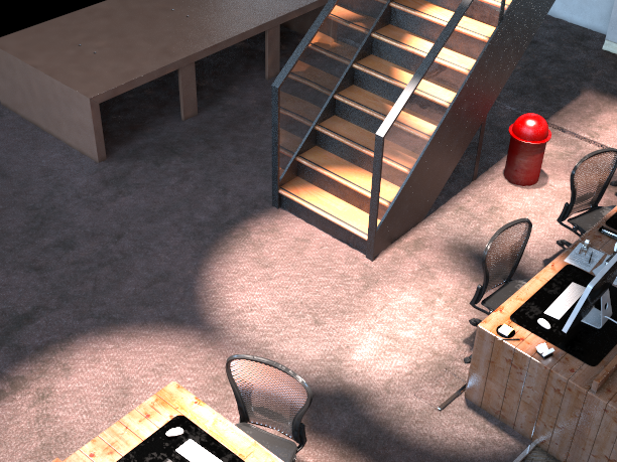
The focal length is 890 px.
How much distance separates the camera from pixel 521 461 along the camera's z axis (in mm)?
6145

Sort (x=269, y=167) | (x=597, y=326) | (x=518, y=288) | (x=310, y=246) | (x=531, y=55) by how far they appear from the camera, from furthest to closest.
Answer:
(x=531, y=55) > (x=269, y=167) > (x=310, y=246) > (x=518, y=288) > (x=597, y=326)

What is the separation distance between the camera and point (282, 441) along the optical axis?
224 inches

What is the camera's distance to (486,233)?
8.17 meters

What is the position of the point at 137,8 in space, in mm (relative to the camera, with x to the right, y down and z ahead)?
(-1902, -2486, 10063)

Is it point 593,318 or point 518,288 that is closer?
point 593,318

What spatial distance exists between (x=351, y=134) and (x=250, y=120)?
5.81 feet

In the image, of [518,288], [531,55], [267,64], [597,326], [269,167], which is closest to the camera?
[597,326]

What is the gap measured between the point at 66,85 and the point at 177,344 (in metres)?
3.12

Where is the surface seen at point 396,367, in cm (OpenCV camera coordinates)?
(67, 105, 681)

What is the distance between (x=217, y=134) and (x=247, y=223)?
1584 millimetres

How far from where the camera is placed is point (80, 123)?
28.9 feet

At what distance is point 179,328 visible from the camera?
7.11 meters

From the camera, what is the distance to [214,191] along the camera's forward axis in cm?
859

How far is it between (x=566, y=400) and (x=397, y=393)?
4.24 ft

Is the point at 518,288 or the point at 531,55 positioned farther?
the point at 531,55

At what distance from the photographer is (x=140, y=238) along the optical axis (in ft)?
26.2

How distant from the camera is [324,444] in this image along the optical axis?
20.5 ft

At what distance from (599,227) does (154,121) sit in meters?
4.83

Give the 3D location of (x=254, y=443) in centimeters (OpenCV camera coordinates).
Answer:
(-32, 126, 532)

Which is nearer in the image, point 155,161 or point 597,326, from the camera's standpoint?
point 597,326

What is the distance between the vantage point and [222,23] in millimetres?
9830

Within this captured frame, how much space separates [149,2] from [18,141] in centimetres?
226
